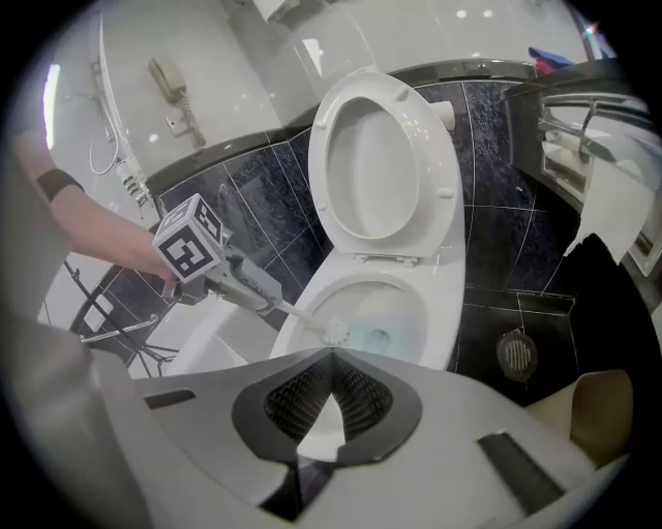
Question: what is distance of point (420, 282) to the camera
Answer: Around 33.6 cm

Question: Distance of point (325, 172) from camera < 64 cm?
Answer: Yes

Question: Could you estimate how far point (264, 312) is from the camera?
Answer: Around 27.2 cm

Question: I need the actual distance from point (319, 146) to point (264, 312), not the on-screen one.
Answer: Around 40.5 cm

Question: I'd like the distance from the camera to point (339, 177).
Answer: Around 36.2 cm

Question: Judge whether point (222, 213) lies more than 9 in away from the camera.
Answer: Yes

